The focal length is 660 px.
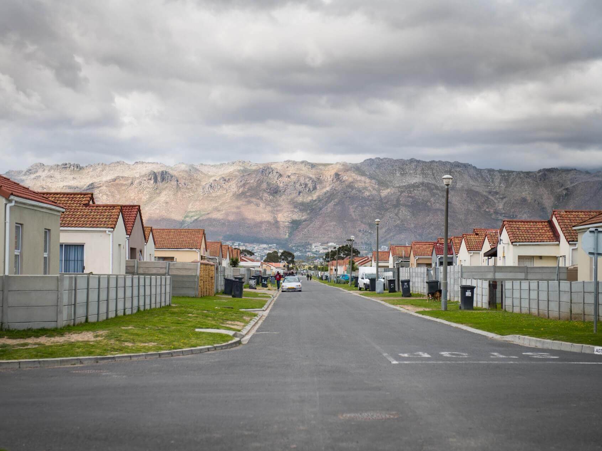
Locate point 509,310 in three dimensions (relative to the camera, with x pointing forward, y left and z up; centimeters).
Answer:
(2972, -931, -380)

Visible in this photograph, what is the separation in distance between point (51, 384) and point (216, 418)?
3.96 m

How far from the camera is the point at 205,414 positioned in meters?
8.32

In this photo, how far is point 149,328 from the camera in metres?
18.9

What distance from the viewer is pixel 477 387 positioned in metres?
10.4

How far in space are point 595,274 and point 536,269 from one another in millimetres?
20659

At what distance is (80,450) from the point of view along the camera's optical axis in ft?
21.9

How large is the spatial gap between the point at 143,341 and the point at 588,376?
32.1ft

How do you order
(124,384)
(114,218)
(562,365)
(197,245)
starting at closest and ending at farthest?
(124,384), (562,365), (114,218), (197,245)

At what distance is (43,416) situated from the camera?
27.0 ft

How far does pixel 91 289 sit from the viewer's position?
19.5 metres

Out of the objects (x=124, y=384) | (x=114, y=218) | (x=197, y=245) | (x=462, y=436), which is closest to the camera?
(x=462, y=436)

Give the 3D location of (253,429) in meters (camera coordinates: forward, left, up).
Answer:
(7.52, 0.54, -2.32)

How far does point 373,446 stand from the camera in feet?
22.1

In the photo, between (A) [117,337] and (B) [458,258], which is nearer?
(A) [117,337]

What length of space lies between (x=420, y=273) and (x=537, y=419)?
146 feet

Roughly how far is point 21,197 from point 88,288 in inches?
162

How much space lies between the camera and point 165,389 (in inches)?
399

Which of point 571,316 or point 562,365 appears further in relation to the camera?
point 571,316

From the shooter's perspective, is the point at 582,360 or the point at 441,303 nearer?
the point at 582,360

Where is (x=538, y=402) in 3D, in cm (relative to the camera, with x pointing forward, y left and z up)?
(915, -325, -244)

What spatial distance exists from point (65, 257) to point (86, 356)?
2362 cm

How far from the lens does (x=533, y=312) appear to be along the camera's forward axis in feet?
88.3
